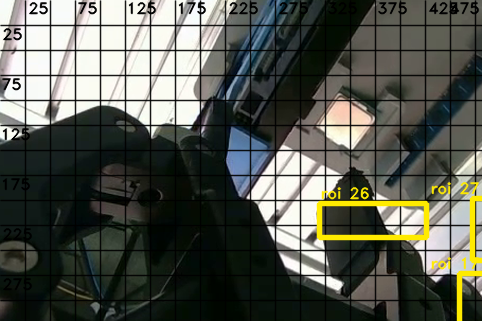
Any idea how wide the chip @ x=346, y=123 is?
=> The chip @ x=346, y=123: about 3.1 cm.
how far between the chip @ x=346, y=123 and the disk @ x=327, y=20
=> Roughly 17.2 cm in a straight line.
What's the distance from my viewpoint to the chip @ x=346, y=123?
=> The camera is 30.1 cm from the chip @ x=346, y=123.
